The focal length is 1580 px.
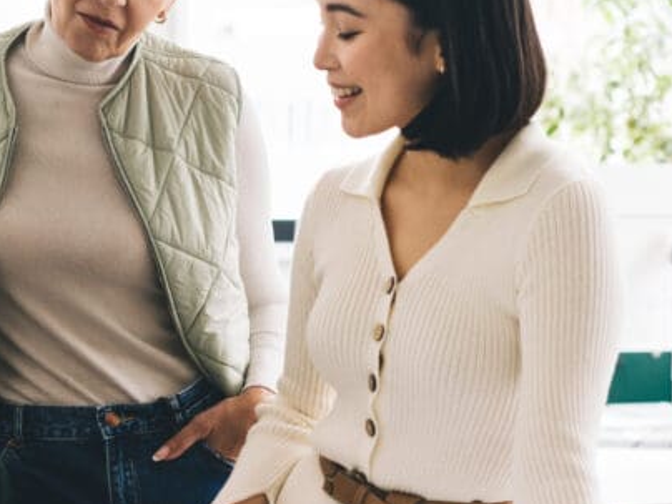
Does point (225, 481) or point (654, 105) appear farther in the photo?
point (654, 105)

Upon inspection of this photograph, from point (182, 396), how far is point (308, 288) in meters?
0.26

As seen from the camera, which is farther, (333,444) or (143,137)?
(143,137)

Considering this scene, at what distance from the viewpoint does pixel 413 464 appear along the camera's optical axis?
5.08ft

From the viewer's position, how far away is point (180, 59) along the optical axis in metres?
2.02

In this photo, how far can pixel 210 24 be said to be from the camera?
4.96m

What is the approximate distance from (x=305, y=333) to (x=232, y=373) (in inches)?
9.2

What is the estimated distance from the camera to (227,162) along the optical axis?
2009 mm

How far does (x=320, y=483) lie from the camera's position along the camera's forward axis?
1.65 m

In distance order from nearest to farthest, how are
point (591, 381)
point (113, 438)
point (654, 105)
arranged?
point (591, 381), point (113, 438), point (654, 105)

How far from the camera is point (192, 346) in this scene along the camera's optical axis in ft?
6.29

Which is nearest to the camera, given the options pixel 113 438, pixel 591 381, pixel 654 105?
pixel 591 381

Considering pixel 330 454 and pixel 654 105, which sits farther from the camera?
pixel 654 105

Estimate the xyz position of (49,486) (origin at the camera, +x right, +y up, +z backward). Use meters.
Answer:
(-0.34, -0.28, -1.84)

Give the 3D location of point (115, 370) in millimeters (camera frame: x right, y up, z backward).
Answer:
(-264, -141, -1879)

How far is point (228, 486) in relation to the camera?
173 centimetres

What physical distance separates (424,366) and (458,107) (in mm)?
253

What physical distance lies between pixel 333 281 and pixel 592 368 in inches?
13.6

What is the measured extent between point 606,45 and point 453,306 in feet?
11.5

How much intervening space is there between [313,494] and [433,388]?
0.20m

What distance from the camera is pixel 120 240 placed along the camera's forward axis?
6.22ft

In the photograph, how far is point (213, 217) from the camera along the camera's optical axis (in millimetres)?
1967

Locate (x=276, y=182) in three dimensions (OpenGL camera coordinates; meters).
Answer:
(-0.19, 0.22, -5.07)
